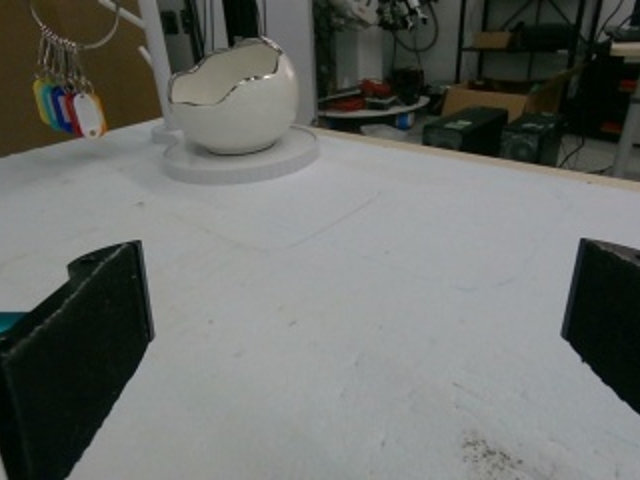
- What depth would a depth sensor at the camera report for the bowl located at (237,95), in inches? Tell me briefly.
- Roughly 15.3 inches.
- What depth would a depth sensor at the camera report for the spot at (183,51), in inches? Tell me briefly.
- Roughly 79.5 inches.
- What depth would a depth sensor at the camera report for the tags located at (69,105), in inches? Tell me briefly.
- Roughly 17.9 inches.
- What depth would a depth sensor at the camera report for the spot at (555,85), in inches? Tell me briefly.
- Roughly 90.0 inches.
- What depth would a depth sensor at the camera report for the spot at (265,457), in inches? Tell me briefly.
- Roughly 6.3 inches.
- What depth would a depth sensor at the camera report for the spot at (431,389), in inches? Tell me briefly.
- Roughly 7.2 inches.
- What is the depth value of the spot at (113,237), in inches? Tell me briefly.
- The spot at (113,237) sits about 12.8 inches away.
